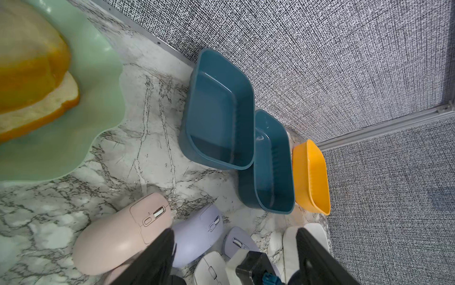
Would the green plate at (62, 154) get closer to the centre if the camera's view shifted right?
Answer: no
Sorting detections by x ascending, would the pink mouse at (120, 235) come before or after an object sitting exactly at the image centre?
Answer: before
